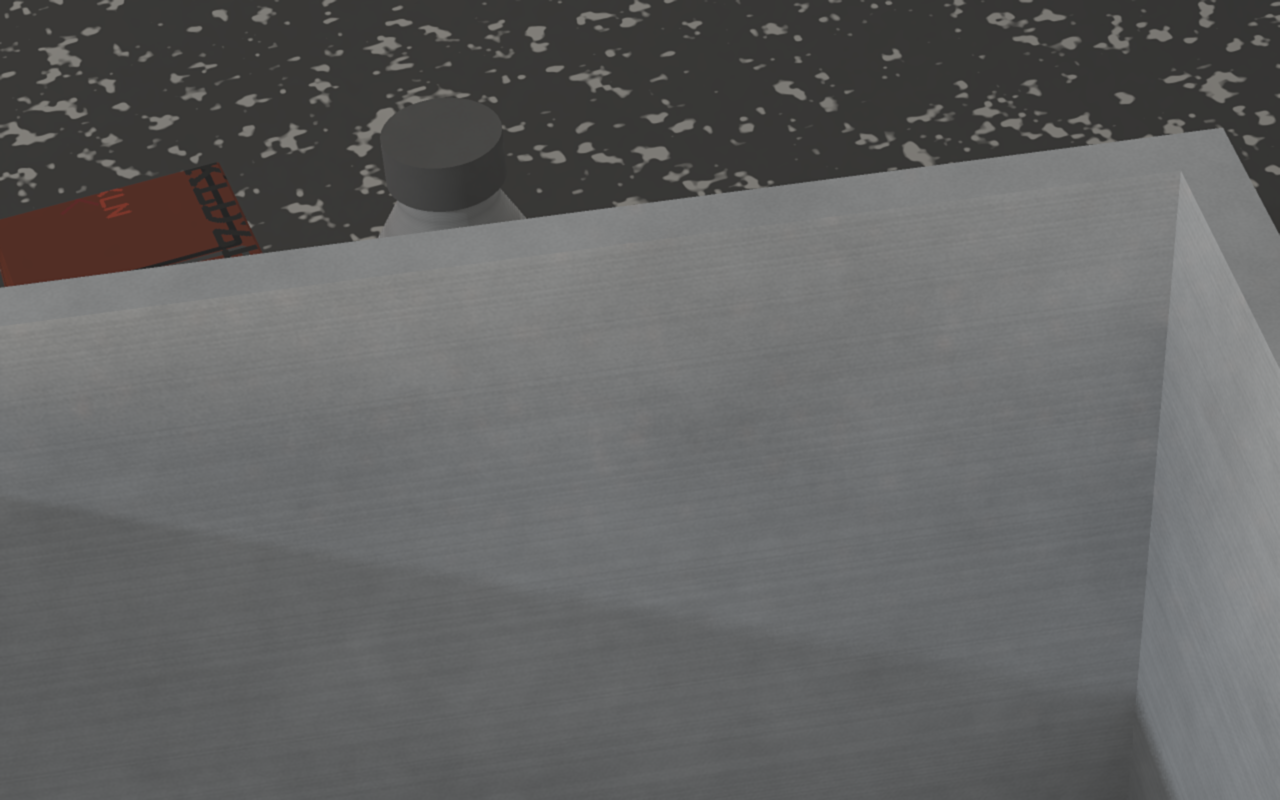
The distance between the lens and pixel <465, 672> is 68.7cm.
Seen from the camera, pixel <87, 180> lies at a depth of 101.9cm.
Pixel <1275, 216> has a depth from the camera of 96.3cm.
The distance between the lens and pixel <925, 700> is 71.7cm.
Comparing how far pixel <1183, 488> and pixel <541, 203> are from the camera, the farther is pixel <541, 203>.
